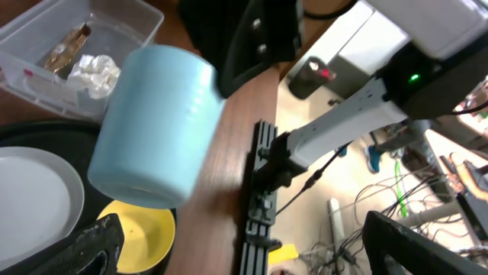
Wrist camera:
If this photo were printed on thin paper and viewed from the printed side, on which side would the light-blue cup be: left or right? left
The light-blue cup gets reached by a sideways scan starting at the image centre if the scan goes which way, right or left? left
